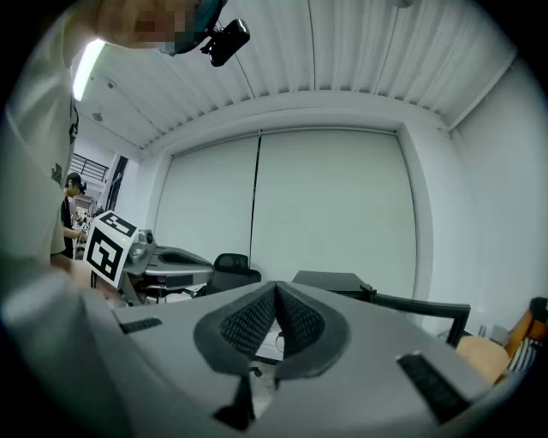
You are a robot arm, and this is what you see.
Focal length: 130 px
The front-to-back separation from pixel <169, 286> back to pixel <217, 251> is 4.2 ft.
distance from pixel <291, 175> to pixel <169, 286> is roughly 4.6 ft
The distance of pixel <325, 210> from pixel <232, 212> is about 3.3 ft.
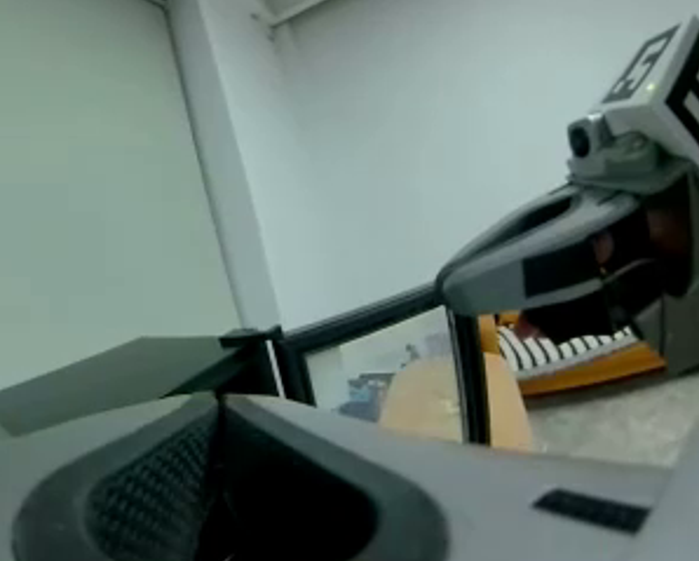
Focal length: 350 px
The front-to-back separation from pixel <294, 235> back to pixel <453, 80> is 1.0 ft.
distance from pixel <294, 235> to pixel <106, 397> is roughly 5.4 ft
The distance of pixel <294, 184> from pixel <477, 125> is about 4.3 ft.
